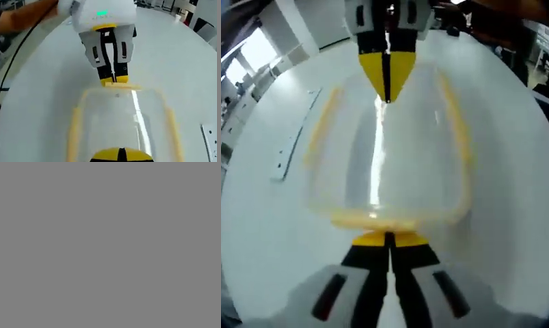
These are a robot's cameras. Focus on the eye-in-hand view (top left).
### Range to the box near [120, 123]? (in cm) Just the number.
22.1

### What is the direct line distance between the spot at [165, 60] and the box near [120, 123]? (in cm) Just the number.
30.5

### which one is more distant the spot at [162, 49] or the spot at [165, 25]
spot at [165, 25]

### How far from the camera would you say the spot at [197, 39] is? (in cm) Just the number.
70.0

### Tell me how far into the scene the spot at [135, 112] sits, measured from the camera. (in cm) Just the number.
23.9

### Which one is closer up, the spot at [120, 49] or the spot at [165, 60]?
spot at [120, 49]

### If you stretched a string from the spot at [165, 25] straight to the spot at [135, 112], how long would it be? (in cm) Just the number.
85.5

